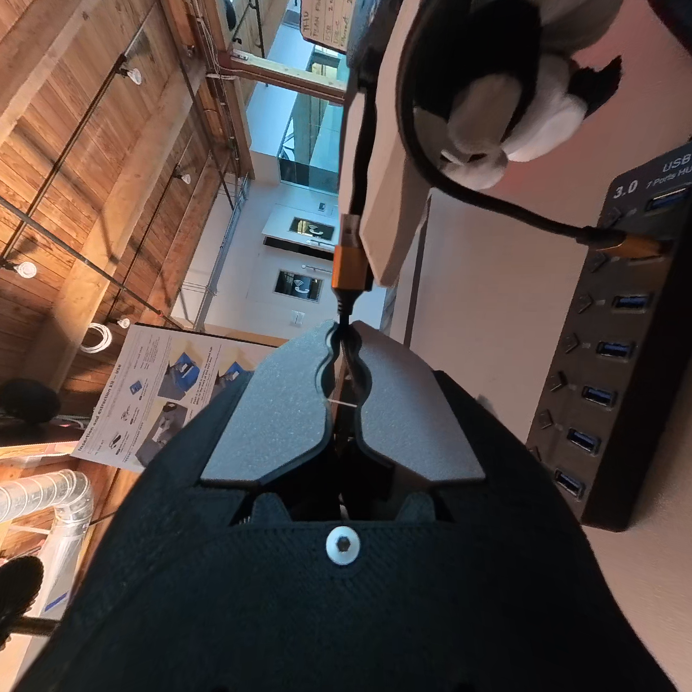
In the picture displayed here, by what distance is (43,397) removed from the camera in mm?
2238

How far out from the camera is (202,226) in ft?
15.186

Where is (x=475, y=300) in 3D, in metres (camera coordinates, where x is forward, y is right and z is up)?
(0.324, 0.144, 0.051)

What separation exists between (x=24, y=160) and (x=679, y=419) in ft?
12.069

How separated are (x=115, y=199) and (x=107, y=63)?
1180 mm

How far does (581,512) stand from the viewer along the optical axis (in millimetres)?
128

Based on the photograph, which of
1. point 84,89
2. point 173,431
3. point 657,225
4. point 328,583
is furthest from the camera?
point 84,89

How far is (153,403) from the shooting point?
0.583 meters

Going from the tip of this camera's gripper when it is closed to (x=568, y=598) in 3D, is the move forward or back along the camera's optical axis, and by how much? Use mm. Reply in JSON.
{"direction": "back", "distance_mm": 97}

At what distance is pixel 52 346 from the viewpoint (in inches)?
104.06

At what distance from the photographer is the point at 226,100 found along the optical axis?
13.796 feet

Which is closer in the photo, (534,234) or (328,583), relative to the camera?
(328,583)

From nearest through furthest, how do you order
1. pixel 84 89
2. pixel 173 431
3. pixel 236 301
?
pixel 173 431 < pixel 84 89 < pixel 236 301

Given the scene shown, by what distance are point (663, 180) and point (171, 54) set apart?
5296 millimetres

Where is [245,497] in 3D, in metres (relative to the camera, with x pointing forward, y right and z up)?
(0.061, -0.021, -0.032)

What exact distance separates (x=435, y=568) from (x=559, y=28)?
0.571 feet

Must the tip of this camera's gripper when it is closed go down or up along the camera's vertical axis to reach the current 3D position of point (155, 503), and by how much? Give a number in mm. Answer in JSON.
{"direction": "down", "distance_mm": 42}

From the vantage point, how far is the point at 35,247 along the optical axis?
8.114ft

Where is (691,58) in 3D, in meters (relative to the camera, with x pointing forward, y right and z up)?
(0.150, 0.178, 0.148)

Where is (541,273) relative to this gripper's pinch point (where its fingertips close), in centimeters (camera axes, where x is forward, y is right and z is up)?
(8.2, 15.2, 4.7)

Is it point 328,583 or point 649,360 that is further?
point 649,360

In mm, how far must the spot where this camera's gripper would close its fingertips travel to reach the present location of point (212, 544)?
106

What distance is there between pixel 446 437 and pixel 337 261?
8.2 cm

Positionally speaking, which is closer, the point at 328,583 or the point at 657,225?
the point at 328,583

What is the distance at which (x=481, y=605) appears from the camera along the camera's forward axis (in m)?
0.043

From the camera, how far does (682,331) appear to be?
117mm

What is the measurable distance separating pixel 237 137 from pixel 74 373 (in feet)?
13.913
